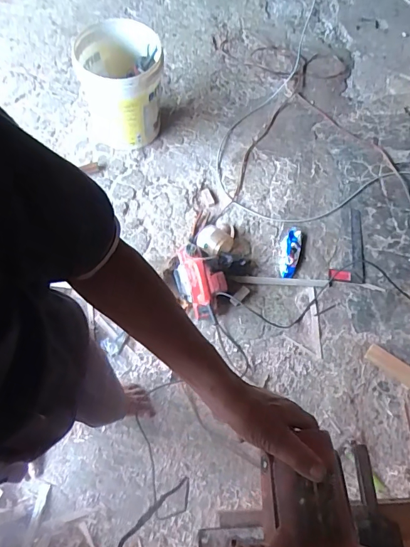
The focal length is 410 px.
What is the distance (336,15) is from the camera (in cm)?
185.2

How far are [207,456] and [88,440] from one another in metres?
0.362

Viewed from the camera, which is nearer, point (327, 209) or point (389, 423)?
point (389, 423)

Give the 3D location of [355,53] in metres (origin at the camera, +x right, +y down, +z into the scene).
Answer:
(0.664, -0.967, 1.808)

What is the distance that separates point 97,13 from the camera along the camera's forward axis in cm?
192.8

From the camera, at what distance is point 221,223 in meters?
1.535

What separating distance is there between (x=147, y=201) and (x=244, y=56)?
814mm

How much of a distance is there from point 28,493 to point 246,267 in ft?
3.126

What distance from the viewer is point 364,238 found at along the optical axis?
148.9 centimetres

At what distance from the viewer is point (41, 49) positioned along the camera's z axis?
1.811 metres

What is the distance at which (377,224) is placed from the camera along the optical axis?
1.517 metres

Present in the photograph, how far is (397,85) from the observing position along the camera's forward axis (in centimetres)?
176.5

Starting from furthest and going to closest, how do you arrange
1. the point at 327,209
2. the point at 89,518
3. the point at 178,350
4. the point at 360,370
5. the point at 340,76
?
1. the point at 340,76
2. the point at 327,209
3. the point at 360,370
4. the point at 89,518
5. the point at 178,350

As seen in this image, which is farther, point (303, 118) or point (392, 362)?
point (303, 118)

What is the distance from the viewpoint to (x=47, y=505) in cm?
115.4

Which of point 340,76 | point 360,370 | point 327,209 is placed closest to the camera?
point 360,370

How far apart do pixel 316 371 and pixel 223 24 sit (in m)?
1.560

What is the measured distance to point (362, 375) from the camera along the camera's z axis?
1301 mm

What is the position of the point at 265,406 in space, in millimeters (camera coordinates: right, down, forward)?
(66, 145, 448)

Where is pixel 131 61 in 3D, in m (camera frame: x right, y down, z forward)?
(-0.265, -0.761, 1.477)

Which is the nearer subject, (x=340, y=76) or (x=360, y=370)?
(x=360, y=370)

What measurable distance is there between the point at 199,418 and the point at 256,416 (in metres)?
0.886

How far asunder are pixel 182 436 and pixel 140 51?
1.303 m
